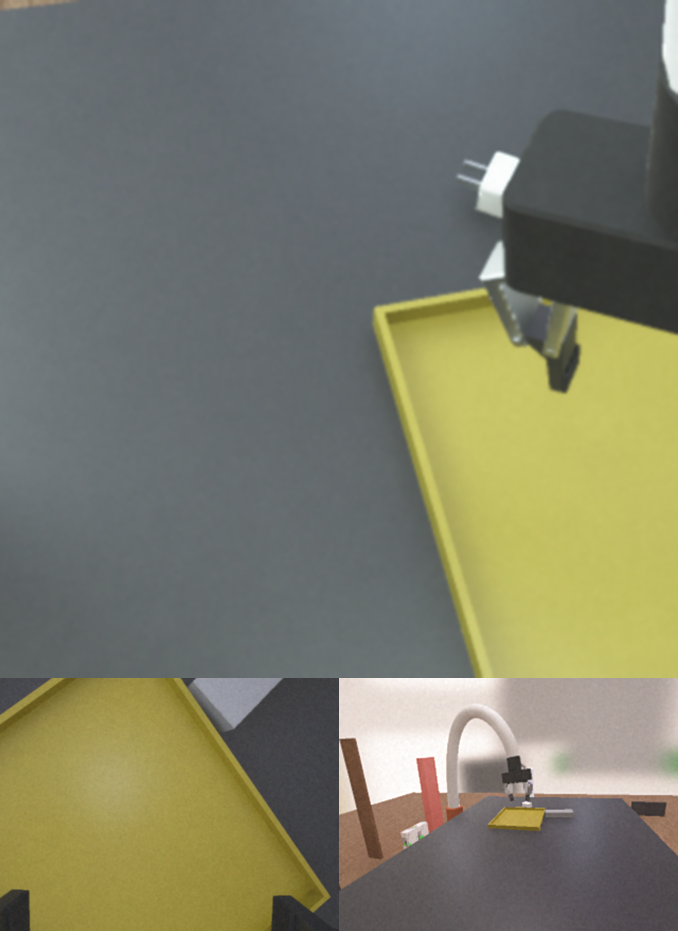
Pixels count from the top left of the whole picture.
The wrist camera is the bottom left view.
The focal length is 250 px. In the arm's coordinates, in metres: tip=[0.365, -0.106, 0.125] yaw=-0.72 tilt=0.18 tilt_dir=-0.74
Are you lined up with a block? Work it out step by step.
Block: pixel (242, 680)
Spot straight below the gripper: (132, 853)
Gap right in the image ≈ 0.072 m
Gap up in the image ≈ 0.124 m
Image right, in the arm's axes = (cos(yaw), sin(yaw)) = (cos(-0.72), sin(-0.72)) = (0.752, -0.659)
Image up, in the arm's axes = (-sin(yaw), cos(yaw)) = (0.659, 0.752)
Move = gap right × image right + gap up × image up = 0.072 × (0.752, -0.659) + 0.124 × (0.659, 0.752) = (0.136, 0.046) m
Goal = tip + move = (0.365, -0.106) + (0.136, 0.046) = (0.501, -0.060) m
Distance to move = √(0.136² + 0.046²) = 0.144 m
Lined up (within 0.02 m)? 0.144 ≥ 0.02, so no
